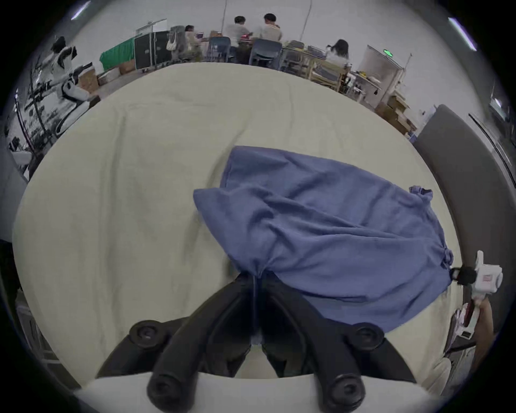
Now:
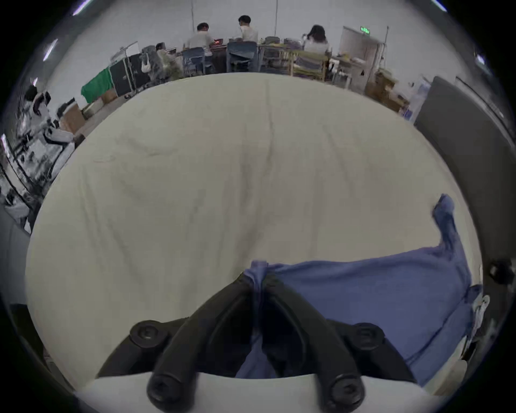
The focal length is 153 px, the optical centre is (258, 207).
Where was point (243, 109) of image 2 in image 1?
[270, 94]
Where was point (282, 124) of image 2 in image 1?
[298, 110]
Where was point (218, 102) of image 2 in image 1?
[249, 85]
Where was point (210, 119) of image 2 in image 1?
[244, 94]
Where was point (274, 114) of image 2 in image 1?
[293, 103]
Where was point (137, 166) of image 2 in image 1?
[184, 111]
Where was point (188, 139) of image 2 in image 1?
[228, 103]
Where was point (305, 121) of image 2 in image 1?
[316, 112]
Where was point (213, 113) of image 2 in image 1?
[246, 92]
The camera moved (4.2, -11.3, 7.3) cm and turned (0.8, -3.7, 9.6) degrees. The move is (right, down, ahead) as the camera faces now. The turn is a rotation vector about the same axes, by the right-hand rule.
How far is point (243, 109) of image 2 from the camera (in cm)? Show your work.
Match in image 1: (270, 94)
Lens distortion: too large to triangulate
Estimated depth ≈ 33.8 cm
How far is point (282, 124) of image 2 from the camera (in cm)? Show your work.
Match in image 1: (298, 110)
Lens distortion: too large to triangulate
Estimated depth ≈ 29.8 cm
